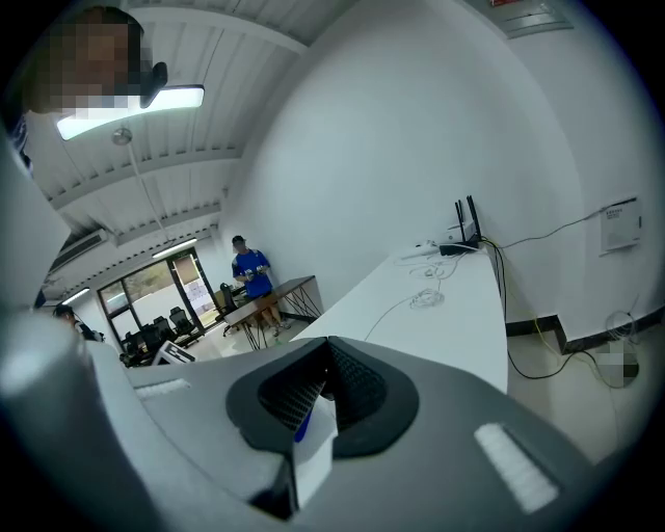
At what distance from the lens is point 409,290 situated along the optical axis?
1.705ft

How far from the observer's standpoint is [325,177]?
113.7 cm

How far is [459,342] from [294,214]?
155.4 cm

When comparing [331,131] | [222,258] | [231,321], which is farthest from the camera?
[222,258]

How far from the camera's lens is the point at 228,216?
2.80m

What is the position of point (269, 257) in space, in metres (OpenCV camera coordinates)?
(-0.891, -0.047, 2.200)

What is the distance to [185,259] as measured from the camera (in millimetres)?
3375

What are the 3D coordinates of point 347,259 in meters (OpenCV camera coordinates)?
(0.141, -0.010, 1.315)

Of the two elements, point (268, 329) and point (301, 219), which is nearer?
point (301, 219)

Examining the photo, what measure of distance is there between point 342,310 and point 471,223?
68.2 cm

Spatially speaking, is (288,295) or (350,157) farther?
(288,295)

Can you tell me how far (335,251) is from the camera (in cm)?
137.2

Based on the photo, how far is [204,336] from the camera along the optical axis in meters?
3.26

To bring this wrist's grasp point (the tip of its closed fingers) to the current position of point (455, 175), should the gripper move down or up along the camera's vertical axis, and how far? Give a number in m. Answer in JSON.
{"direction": "up", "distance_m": 0.497}

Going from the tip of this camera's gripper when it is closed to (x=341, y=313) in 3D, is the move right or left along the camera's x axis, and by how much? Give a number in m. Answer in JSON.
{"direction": "right", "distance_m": 0.048}

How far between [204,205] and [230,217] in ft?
2.50

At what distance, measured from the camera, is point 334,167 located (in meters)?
1.06

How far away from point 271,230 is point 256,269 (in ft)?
2.08

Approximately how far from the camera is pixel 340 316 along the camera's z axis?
1.891 ft

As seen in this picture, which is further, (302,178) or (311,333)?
(302,178)

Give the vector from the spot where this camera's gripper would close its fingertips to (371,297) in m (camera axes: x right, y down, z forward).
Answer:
(0.170, 0.097, 0.502)

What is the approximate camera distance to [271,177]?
1531mm

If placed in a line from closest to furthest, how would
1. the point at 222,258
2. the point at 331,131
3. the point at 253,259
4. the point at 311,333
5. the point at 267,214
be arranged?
the point at 311,333 → the point at 331,131 → the point at 267,214 → the point at 253,259 → the point at 222,258

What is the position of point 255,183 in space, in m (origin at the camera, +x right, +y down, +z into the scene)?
(-0.962, -0.980, 1.770)

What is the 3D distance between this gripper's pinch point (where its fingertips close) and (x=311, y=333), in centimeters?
49.1

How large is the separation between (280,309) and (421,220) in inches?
102.31

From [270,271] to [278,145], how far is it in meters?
1.73
